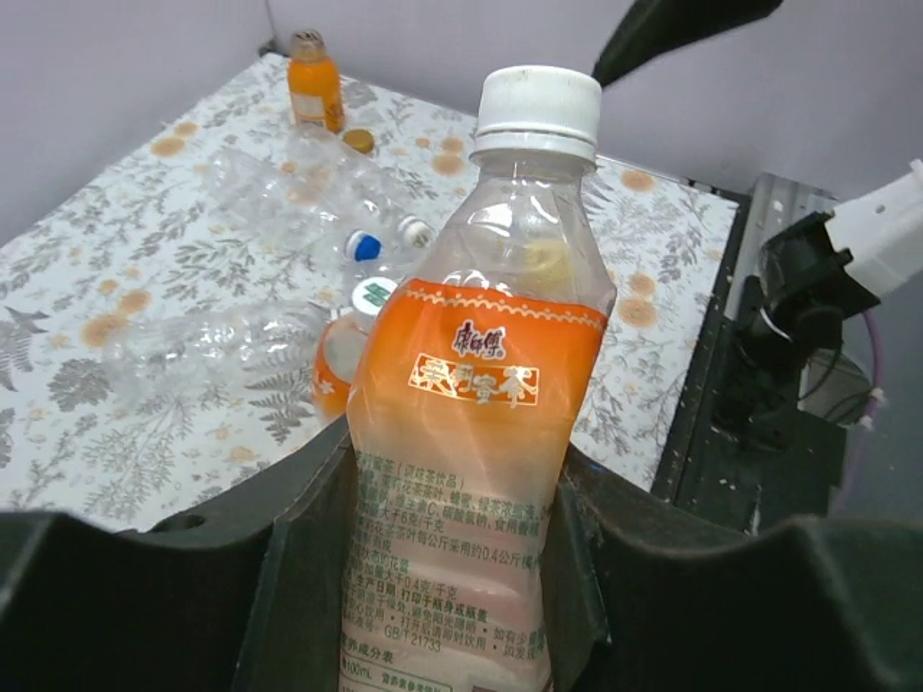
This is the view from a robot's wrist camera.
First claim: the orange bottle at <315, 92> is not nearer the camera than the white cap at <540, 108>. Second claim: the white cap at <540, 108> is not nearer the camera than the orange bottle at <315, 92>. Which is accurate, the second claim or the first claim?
the first claim

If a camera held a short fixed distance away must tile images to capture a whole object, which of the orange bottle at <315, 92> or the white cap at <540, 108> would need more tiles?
the orange bottle

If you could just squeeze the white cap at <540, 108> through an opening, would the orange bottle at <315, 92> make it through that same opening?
no

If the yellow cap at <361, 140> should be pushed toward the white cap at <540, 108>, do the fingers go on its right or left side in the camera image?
left

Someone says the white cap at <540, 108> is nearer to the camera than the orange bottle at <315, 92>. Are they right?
yes

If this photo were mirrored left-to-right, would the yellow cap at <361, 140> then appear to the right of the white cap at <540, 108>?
yes

